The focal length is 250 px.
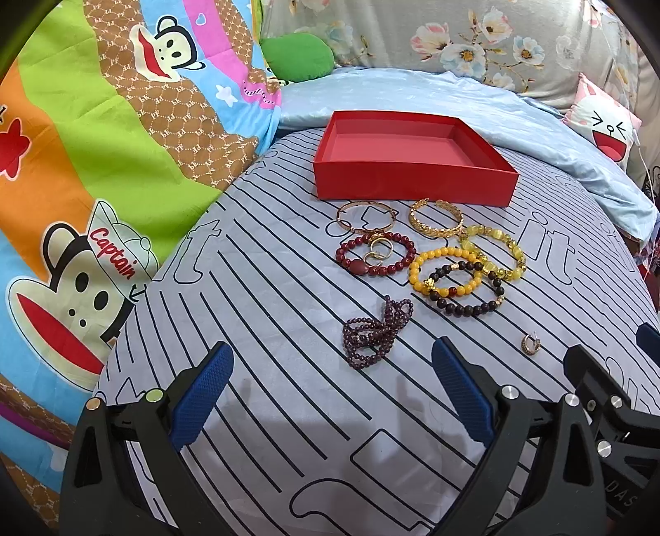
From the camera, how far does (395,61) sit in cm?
85.8

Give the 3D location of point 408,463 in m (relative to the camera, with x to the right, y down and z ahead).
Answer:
(0.046, 0.116, 0.112)

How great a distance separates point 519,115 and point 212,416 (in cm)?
98.5

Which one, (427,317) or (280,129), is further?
(280,129)

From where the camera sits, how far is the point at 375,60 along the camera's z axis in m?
0.875

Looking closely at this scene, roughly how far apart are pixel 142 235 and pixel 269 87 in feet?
1.939

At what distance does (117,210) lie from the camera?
23.2 cm

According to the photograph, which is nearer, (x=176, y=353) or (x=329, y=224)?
(x=176, y=353)

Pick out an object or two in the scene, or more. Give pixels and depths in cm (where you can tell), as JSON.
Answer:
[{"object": "thin gold bangle", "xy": [365, 219]}, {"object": "empty red box", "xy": [413, 165], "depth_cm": 24.2}, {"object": "purple bead strand", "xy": [373, 332]}, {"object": "gold leaf cuff", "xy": [436, 217], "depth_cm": 25.4}, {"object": "dark red bead bracelet", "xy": [375, 260]}, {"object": "colourful cartoon monkey blanket", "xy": [83, 186]}]

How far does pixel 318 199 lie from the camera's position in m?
0.292

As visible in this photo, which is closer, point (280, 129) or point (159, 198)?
point (159, 198)

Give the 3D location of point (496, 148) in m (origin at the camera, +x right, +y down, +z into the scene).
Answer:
(0.330, -0.238, 0.383)

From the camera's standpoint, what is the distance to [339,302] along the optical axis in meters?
0.196

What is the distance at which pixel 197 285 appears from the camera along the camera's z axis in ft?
0.715

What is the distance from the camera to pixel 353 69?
2.933ft

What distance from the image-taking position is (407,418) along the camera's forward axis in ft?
0.436

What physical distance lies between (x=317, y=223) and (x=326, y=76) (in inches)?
38.61

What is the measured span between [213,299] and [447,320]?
19.5 cm
